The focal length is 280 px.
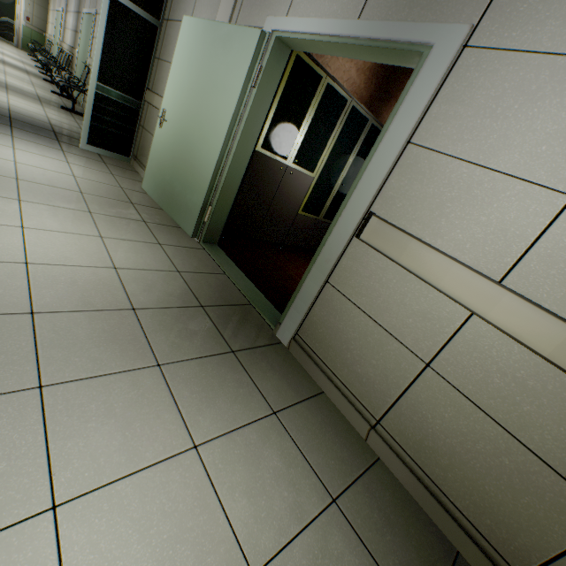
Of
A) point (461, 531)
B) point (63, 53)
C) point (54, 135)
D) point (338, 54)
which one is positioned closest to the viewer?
point (461, 531)

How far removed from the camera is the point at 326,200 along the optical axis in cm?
443

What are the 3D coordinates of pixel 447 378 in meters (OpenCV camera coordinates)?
(0.86, 0.50, 1.48)

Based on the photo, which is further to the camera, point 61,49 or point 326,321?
point 61,49

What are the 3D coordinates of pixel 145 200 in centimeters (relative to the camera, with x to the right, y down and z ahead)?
(-178, -107, 366)

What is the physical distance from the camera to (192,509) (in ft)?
3.52

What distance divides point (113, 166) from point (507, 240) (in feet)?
16.1

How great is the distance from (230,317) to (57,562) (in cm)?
156

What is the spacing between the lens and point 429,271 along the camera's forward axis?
1501 mm

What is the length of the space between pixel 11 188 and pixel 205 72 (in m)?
2.12

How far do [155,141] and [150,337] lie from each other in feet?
9.87

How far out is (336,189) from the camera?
4.41 m

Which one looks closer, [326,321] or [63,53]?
[326,321]

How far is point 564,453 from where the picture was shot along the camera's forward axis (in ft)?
3.85

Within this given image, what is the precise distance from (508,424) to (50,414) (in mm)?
1979

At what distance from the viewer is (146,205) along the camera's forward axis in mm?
3516

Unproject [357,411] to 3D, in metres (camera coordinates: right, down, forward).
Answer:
(0.48, 0.82, 1.81)

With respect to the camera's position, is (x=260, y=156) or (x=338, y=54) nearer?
(x=338, y=54)

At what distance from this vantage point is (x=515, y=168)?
1307 mm

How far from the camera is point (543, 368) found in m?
1.22

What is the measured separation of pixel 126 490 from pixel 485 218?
192 cm

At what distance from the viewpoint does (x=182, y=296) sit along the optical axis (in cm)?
221

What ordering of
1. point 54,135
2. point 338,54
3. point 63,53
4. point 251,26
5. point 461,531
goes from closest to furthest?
point 461,531
point 338,54
point 251,26
point 54,135
point 63,53
